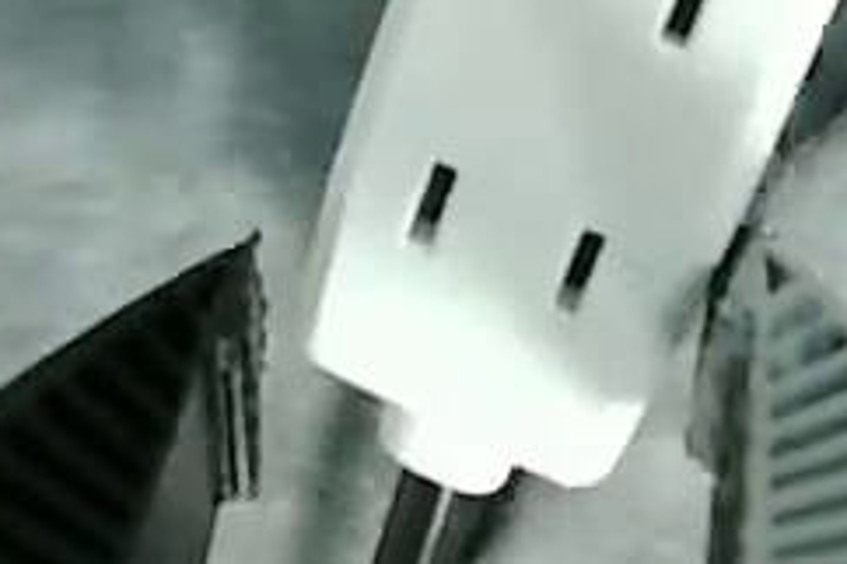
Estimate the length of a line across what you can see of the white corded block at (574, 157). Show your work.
Physical size: about 3.2 cm
Endpoints: (361, 78), (739, 218)
Size in the image = sqrt((739 - 361)^2 + (218 - 78)^2) = 403 px
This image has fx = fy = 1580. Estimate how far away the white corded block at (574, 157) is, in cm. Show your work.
Distance = focal length * physical size / size in the image = 1580 * 3.2 / 403 = 12.5 cm
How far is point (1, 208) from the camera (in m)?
0.15
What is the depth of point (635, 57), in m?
0.12
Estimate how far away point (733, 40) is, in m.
0.12
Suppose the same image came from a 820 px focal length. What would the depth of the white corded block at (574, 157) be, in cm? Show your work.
Distance = focal length * physical size / size in the image = 820 * 3.2 / 403 = 6.5 cm
